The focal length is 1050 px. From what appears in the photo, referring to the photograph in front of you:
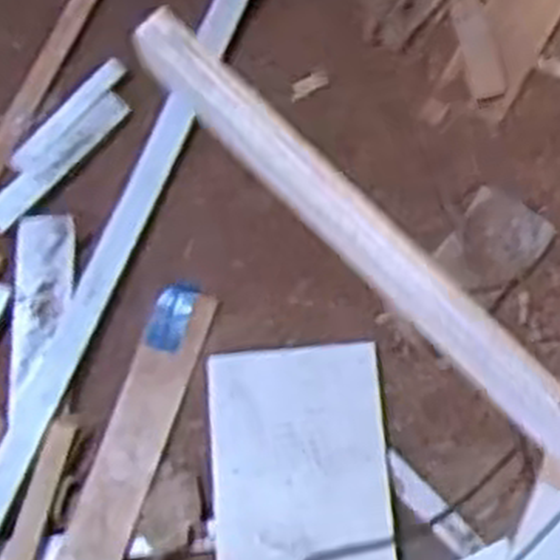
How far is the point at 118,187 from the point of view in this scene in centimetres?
136.5

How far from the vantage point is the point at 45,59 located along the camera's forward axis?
1410mm

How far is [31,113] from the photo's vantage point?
1395mm

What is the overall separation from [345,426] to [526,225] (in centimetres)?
35.7

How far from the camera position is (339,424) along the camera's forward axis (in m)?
1.210

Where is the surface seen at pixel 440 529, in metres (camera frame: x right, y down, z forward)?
(0.179, 0.280, 1.154)

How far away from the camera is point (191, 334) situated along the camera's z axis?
1308mm

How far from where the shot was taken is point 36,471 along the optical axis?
1.244m

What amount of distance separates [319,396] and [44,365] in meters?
0.336

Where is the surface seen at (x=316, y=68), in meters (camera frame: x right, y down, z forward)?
(0.050, -0.285, 1.432)

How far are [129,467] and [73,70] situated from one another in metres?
0.532

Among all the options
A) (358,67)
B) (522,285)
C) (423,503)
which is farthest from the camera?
(358,67)

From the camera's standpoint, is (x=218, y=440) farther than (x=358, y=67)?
No

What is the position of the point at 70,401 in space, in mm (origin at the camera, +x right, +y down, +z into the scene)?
(-251, 146, 1275)

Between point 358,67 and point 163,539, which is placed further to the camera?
point 358,67

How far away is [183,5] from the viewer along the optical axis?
1.450m

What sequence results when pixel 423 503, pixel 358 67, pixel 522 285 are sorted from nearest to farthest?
pixel 423 503 < pixel 522 285 < pixel 358 67

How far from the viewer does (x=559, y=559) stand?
3.706 ft

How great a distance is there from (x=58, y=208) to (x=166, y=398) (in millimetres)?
288

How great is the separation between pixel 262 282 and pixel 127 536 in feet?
1.150

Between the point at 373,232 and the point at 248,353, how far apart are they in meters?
0.817

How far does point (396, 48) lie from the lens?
56.60 inches

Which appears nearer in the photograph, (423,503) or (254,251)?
(423,503)
